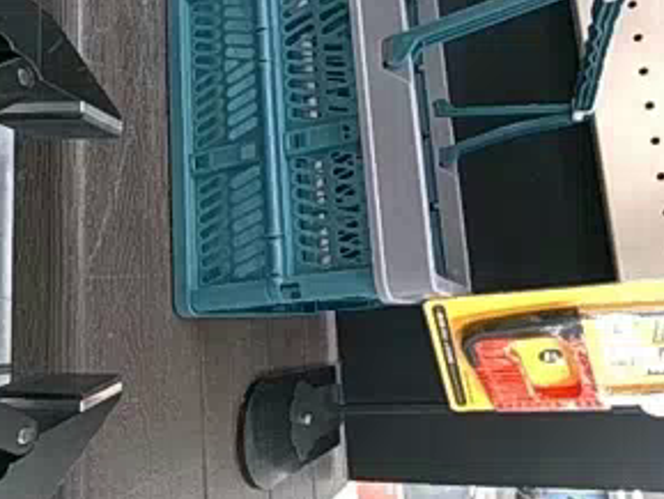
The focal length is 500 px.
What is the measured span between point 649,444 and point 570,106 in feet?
0.975

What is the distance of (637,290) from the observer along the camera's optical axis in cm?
27.0

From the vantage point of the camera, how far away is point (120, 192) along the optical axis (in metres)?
0.263

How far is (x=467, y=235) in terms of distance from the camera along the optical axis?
46.2 centimetres

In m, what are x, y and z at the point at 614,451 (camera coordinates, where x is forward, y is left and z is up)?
(0.433, -0.249, -0.179)

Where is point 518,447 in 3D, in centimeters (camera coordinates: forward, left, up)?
(46.0, -17.3, -18.5)

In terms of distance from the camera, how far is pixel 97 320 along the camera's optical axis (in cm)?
23.9

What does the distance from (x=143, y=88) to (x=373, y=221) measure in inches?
6.21

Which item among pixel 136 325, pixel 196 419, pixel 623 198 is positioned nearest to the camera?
pixel 136 325

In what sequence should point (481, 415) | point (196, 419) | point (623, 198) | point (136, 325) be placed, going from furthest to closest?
point (481, 415) → point (623, 198) → point (196, 419) → point (136, 325)

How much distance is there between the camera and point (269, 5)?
0.967ft

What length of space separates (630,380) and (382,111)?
239 mm

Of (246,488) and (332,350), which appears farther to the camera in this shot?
(332,350)

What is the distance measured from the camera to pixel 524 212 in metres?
0.445

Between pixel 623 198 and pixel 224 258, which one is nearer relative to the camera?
pixel 224 258

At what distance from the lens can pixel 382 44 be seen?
0.260 metres

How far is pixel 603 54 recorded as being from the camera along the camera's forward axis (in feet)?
1.031

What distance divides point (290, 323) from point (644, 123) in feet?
1.097

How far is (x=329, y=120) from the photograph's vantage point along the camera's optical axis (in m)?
0.277

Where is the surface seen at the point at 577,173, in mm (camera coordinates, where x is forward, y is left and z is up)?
(431, -214, 66)

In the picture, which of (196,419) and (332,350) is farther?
(332,350)

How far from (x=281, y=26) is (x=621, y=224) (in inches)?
11.89

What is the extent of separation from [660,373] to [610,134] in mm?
196
